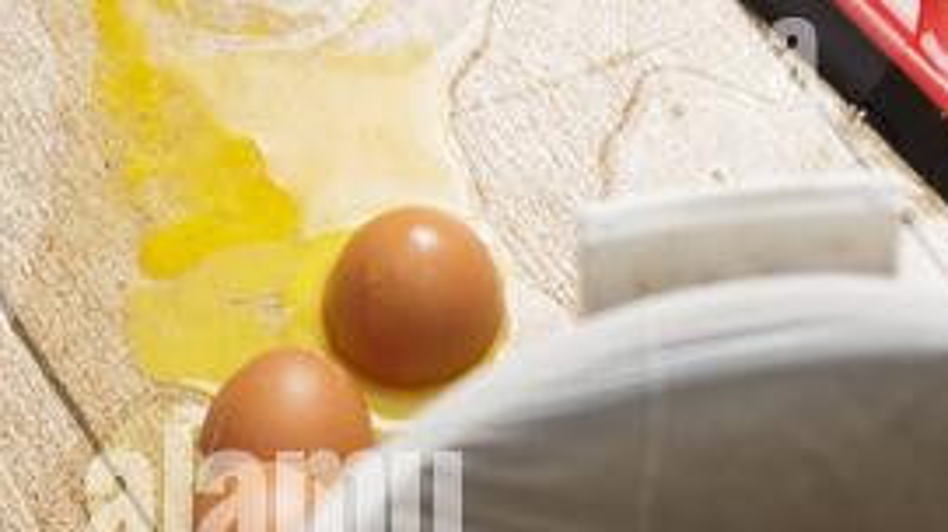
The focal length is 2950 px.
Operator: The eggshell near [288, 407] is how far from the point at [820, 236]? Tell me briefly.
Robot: Around 0.182 m.
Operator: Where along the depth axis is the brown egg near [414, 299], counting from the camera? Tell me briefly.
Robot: Its depth is about 0.759 m.
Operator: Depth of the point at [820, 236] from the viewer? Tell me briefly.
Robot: Somewhere near 0.591 m.
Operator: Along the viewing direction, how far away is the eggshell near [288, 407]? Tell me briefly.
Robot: 0.737 m from the camera.
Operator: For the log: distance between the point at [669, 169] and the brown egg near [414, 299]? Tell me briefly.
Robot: Around 0.097 m, point to point.
